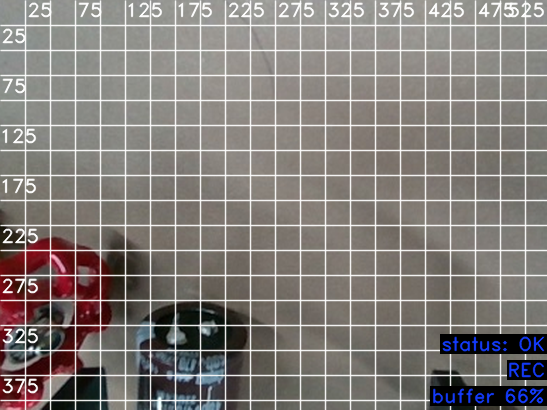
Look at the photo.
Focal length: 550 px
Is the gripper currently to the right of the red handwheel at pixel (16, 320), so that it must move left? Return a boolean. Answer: true
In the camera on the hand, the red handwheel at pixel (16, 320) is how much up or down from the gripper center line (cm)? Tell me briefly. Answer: About 3.4 centimetres up.
